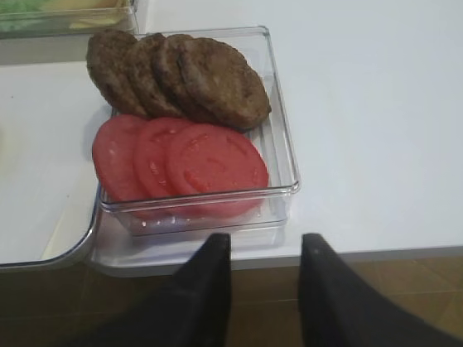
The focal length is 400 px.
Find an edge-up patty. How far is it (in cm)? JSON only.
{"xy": [166, 68], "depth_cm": 32.2}
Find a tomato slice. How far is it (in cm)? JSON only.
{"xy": [155, 137], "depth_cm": 30.2}
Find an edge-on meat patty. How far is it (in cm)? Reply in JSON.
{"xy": [157, 103], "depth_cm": 31.5}
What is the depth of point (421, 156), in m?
0.351
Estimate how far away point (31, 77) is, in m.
0.407
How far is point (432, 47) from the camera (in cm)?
44.3
